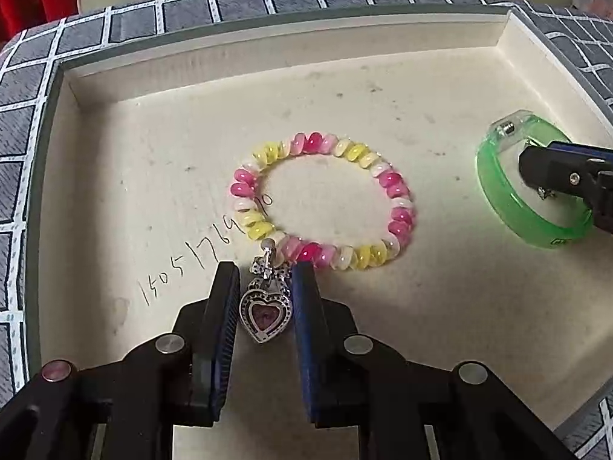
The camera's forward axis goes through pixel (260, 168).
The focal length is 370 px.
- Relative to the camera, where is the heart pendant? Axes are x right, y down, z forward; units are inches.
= 0.0, 1.8, 4.8
